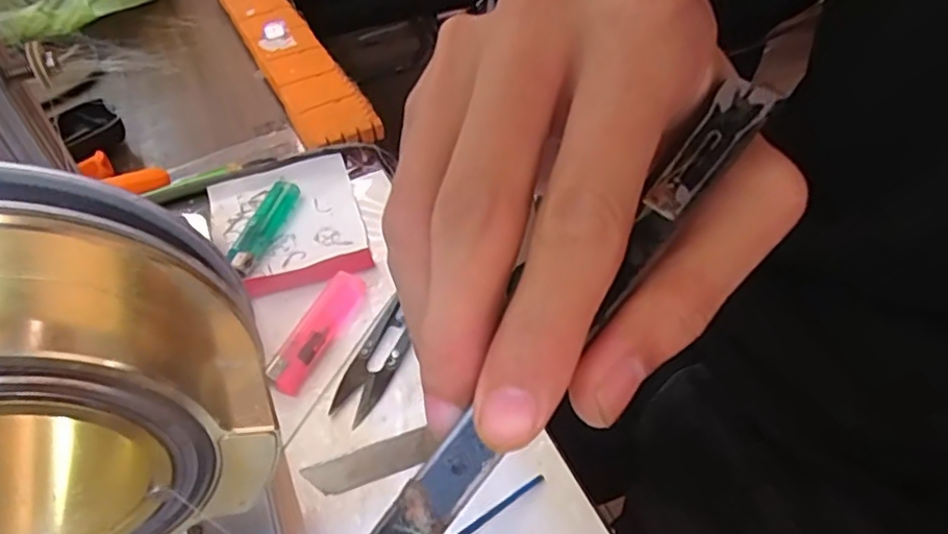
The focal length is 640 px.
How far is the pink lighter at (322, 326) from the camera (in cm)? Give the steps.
Edges: (357, 275), (274, 389)
Actual span: about 7.6 cm
Span in pixels = sqrt((357 - 274)^2 + (389 - 275)^2) = 141 px
Distance = focal length * actual span / span in pixels = 640 * 7.6 / 141 = 34.5 cm
